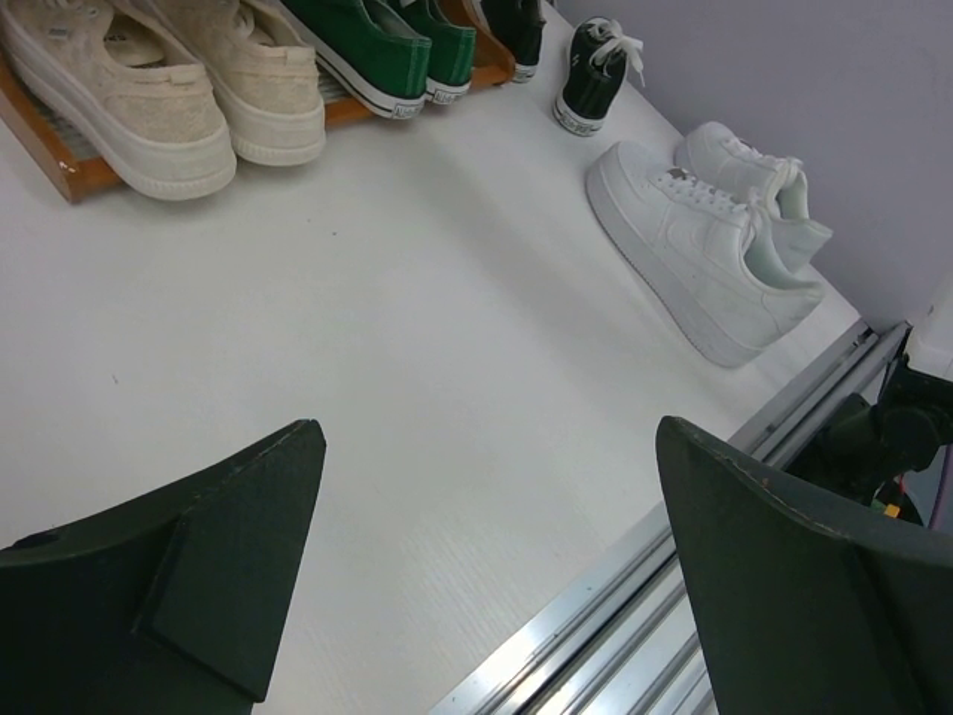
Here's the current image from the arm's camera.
Prompt: to bring the black shoe near column 600, row 51 to the white shoe near column 100, row 63, closer to camera or farther from camera?
Response: Closer.

Prompt: For the white shoe near column 100, row 63, the stationary target, which direction must the black shoe near column 600, row 51 be moved horizontally in the image?
Response: Left.

Prompt: Hey, quick question: would the white sneaker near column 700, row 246 be too wide for the gripper if the fingers open to 6 centimeters?
Response: Yes.

